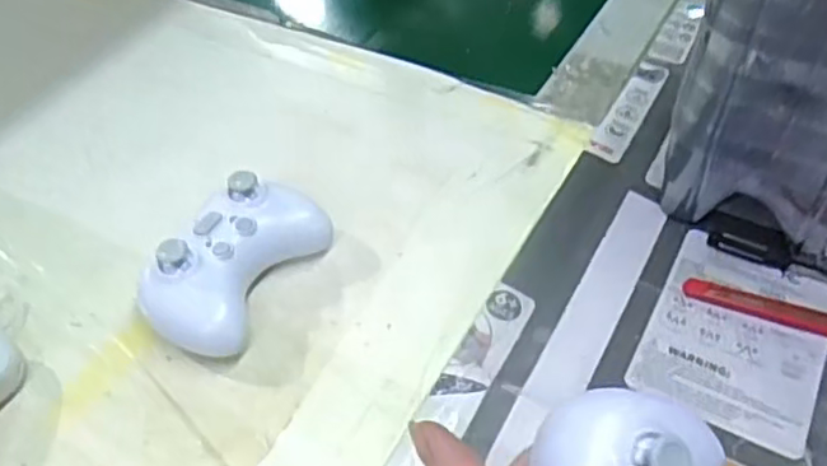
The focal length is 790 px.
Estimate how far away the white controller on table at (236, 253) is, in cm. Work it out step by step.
Opposite edges: (292, 188), (166, 339)
Real size ~ 10.7 cm
Apparent size = sqrt((292 - 166)**2 + (339 - 188)**2) = 197 px
Distance = focal length * real size / apparent size = 790 * 10.7 / 197 = 42.9 cm
